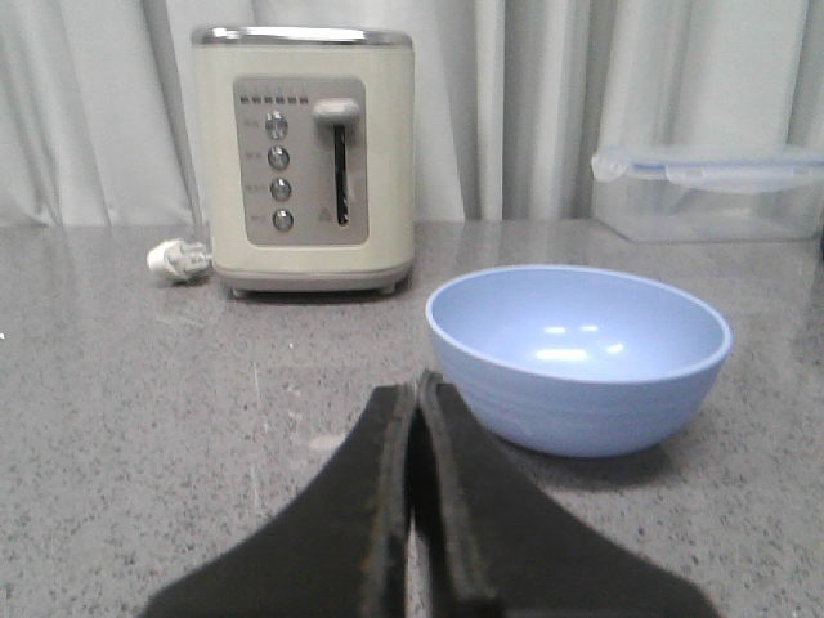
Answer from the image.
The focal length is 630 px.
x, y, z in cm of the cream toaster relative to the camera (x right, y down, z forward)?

(-6.9, -11.0, 40.4)

